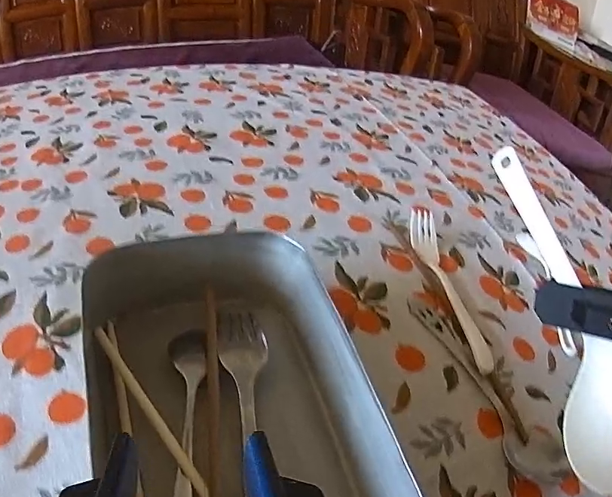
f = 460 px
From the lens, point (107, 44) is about 112 centimeters away.
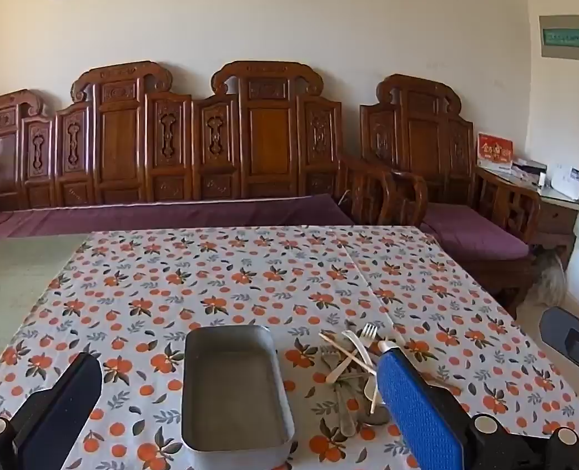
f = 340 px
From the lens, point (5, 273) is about 63 centimeters away.
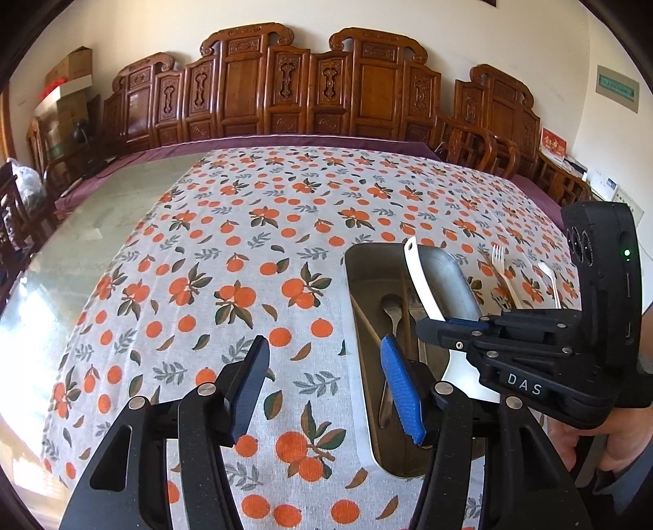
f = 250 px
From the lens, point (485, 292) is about 28 centimeters away.
